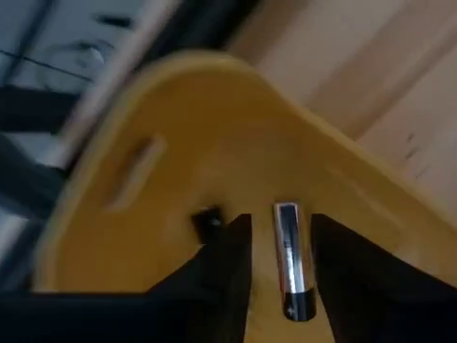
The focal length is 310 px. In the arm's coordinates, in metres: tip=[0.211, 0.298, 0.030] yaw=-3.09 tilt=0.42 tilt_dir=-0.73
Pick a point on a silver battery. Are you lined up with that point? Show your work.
Silver battery: pixel (288, 262)
Spot straight below the gripper: (283, 223)
Gap right in the image ≈ 0.002 m
Gap up in the image ≈ -0.014 m
Image right, in the arm's axes = (cos(yaw), sin(yaw)) = (cos(-3.09), sin(-3.09)) = (-0.999, -0.052)
Image up, in the arm's axes = (-sin(yaw), cos(yaw)) = (0.052, -0.999)
Move = gap right × image right + gap up × image up = 0.002 × (-0.999, -0.052) + (-0.014) × (0.052, -0.999) = (-0.003, 0.014) m
Goal = tip + move = (0.211, 0.298) + (-0.003, 0.014) = (0.208, 0.312) m
Length of the move = √((-0.003)² + 0.014²) = 0.014 m
Lined up (within 0.02 m)? 0.014 < 0.02, so yes
